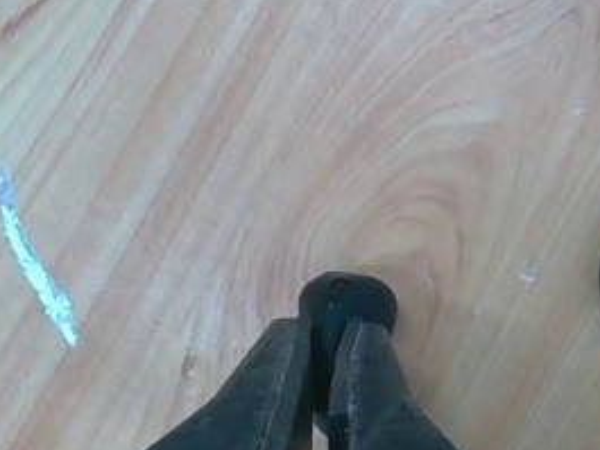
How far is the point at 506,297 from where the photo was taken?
162mm

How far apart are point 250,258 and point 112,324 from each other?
2.7 centimetres

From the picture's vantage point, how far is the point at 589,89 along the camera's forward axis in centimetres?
16.0

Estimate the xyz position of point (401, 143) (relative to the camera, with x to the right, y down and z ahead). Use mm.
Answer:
(18, -14, 165)

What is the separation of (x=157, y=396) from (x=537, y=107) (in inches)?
3.25

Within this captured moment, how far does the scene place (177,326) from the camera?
17.1 centimetres

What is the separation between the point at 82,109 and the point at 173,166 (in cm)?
1.9

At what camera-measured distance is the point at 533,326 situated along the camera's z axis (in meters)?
0.161

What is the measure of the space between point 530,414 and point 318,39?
73 millimetres

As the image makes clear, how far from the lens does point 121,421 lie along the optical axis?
17.3 cm

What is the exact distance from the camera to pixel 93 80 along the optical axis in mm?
174

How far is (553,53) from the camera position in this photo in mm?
161

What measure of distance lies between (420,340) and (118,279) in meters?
0.054

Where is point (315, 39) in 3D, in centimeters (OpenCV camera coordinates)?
(0.3, -3.2, 16.8)

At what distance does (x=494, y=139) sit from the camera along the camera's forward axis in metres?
0.163

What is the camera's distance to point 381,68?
0.166 metres

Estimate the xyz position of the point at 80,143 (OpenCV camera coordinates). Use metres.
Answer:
(-0.038, -0.014, 0.174)

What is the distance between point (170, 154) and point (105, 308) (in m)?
0.030
